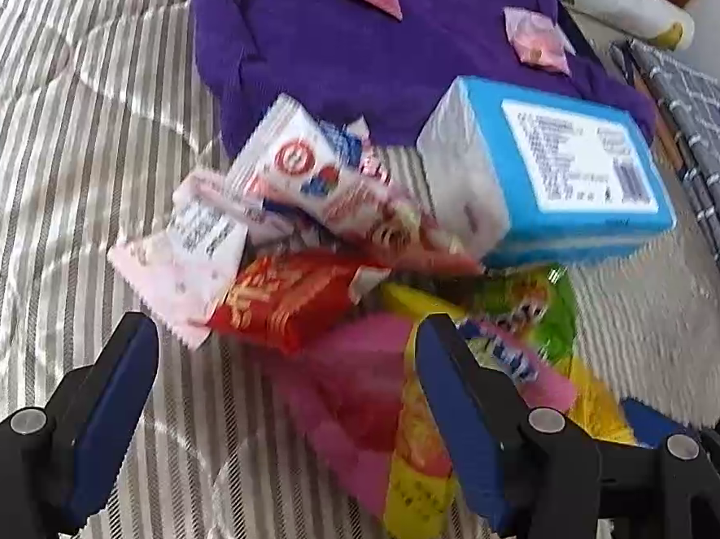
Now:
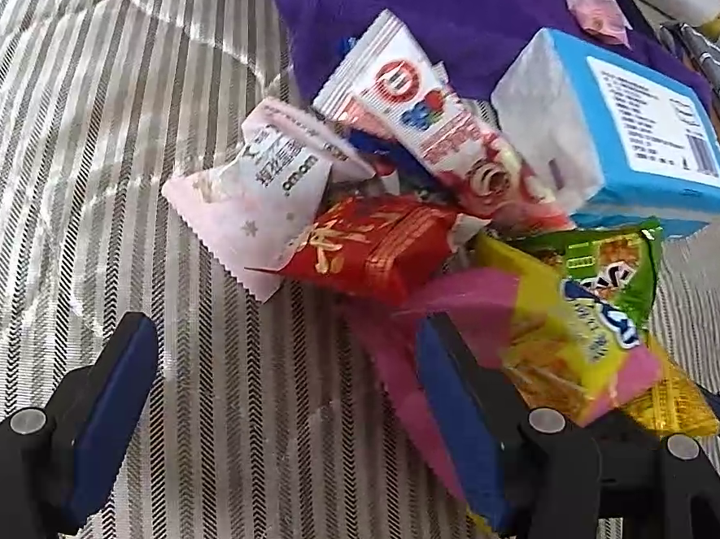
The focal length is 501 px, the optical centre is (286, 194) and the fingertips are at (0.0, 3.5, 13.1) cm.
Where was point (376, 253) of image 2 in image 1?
[276, 311]
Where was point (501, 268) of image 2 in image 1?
[401, 315]
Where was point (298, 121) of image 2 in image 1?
[221, 189]
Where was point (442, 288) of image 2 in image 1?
[343, 336]
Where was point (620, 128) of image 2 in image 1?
[532, 170]
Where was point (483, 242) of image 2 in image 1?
[387, 291]
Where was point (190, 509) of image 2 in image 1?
[141, 521]
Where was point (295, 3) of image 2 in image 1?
[218, 80]
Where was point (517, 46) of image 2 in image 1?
[436, 96]
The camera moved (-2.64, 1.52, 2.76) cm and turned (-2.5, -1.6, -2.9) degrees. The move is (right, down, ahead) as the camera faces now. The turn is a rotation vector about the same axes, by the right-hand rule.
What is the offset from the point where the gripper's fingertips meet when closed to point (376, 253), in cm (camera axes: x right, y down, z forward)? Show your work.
Match in image 1: (276, 311)
Lens distortion: small
With the camera's turn undone = (276, 311) rotated by (2.5, 1.6, 2.9) degrees = (285, 288)
Disparity in x = 285 - 376 = -91 px
Pixels from centre = 285 - 286 = -1 px
Depth = (focal length · move right - pixels from centre · move ahead) / disparity = (501 · (-2.64) - (-1) · 2.76) / (-91) = (-1322.64 - (-2.76)) / (-91) = -1319.88 / (-91) = 14.5 cm
Right of the camera = (x - centre x) · depth / focal length = (376 - 286) · 14.5 / 501 = 2.6 cm
Down from the camera = (y - centre y) · depth / focal length = (253 - 194) · 14.5 / 501 = 1.7 cm
From the fingertips = (right, down, depth) - fingertips = (2.6, 1.7, 14.5) - (0.0, 3.5, 13.1) = (2.6, -1.8, 1.4) cm
Between the fingers? no
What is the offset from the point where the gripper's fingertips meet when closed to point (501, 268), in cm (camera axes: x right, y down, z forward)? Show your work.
Match in image 1: (401, 315)
Lens distortion: too large to triangulate
Depth by eye ≈ 15.7 cm
Right of the camera ≈ 7.3 cm
Down from the camera ≈ 2.5 cm
From the fingertips = (right, down, depth) - fingertips = (7.3, 2.5, 15.7) - (0.0, 3.5, 13.1) = (7.3, -1.0, 2.6) cm
Between the fingers? no
